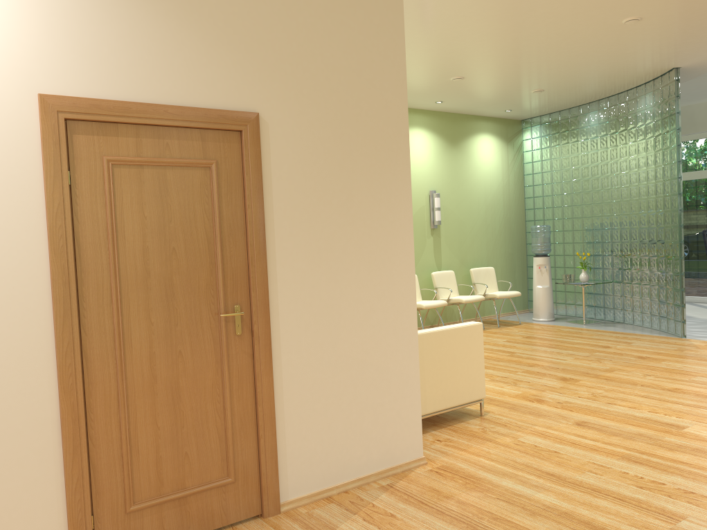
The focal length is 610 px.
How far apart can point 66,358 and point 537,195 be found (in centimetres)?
910

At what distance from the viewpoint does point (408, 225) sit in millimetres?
3799

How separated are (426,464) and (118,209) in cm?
240

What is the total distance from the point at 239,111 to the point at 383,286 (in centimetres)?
131

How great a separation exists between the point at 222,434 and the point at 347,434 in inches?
30.7

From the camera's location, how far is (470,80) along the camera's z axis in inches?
303

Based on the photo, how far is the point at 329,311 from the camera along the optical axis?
3.47m

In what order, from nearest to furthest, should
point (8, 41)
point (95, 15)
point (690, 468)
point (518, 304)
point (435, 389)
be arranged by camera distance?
point (8, 41), point (95, 15), point (690, 468), point (435, 389), point (518, 304)

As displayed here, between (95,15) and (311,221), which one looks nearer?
(95,15)

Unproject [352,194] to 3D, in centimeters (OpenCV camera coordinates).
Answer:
(0, -41, 355)

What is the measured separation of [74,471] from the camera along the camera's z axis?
105 inches

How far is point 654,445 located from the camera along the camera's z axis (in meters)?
4.00

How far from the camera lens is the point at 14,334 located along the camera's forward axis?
2554 mm

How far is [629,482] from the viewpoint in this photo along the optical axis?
3.45m

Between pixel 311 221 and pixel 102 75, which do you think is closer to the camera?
pixel 102 75

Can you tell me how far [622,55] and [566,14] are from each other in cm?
178

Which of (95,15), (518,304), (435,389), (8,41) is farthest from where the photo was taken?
(518,304)

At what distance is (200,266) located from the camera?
9.94 ft

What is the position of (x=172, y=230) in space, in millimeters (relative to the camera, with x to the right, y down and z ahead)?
(-868, -168, 2948)

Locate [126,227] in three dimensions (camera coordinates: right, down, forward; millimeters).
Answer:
(-1044, -170, 2822)

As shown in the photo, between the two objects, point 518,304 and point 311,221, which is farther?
point 518,304

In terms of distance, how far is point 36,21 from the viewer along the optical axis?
8.51 feet

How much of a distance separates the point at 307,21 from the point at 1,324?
7.06 ft
